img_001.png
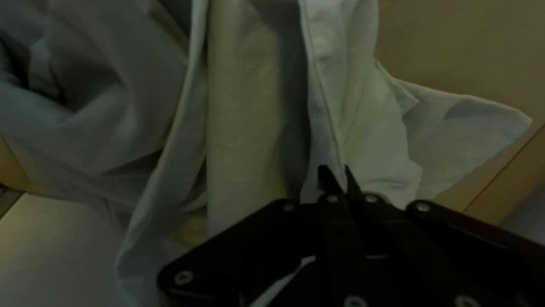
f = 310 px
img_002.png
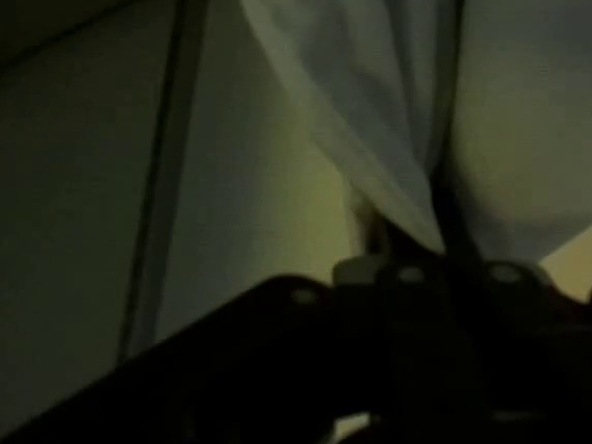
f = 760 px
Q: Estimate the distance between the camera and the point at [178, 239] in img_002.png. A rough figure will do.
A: 30 inches.
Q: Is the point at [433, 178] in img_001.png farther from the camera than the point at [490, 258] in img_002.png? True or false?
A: True.
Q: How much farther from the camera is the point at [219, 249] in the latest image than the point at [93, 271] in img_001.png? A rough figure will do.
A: 13 inches.
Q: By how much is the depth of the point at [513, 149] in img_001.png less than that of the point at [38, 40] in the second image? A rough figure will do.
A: 30 inches.
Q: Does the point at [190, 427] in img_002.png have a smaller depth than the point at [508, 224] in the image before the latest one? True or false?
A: True.
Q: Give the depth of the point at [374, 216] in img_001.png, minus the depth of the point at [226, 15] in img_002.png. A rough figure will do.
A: -27 inches.
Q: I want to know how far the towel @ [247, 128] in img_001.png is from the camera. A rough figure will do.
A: 6 inches.
